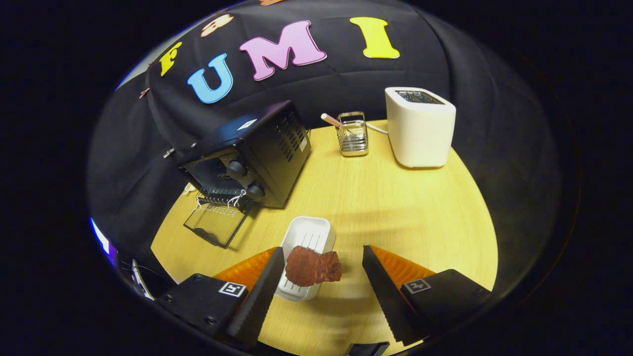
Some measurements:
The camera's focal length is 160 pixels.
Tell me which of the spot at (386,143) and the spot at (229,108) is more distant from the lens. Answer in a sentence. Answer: It would be the spot at (229,108).
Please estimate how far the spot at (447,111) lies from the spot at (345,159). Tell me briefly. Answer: Close to 28.4 centimetres.
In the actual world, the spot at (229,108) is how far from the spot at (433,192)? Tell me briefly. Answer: About 95.0 centimetres, straight-line.
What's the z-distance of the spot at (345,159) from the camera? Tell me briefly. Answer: About 41.4 centimetres from the camera.
